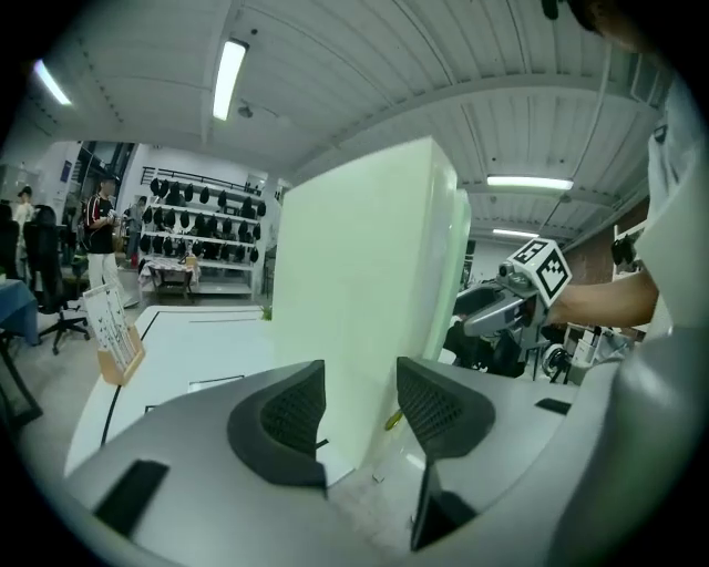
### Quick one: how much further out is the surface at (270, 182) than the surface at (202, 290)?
around 0.95 m

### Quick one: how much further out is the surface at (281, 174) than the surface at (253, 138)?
around 0.98 m

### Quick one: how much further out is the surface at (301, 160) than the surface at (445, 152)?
around 0.91 m

